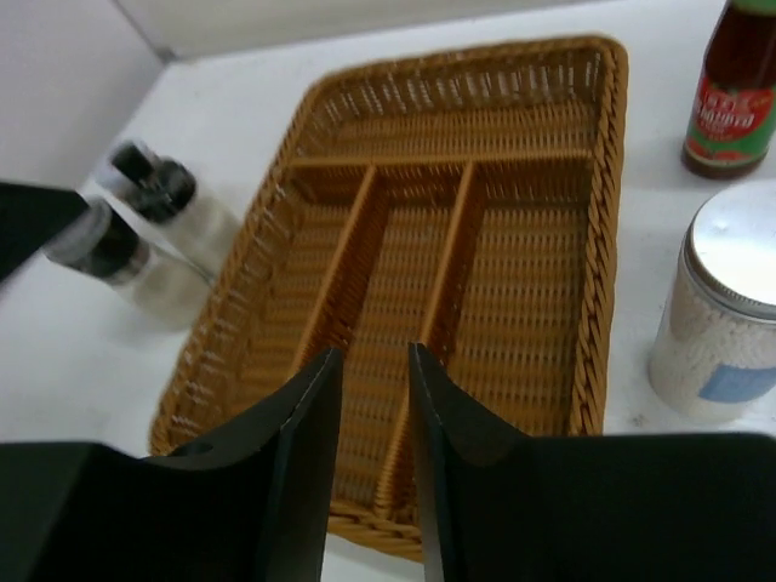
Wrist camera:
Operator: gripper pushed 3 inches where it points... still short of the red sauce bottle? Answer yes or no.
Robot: Yes
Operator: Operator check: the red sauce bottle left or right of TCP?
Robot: Right
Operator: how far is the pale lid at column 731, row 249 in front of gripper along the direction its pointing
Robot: Around 1.7 inches
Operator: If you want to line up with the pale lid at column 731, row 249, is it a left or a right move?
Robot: Right
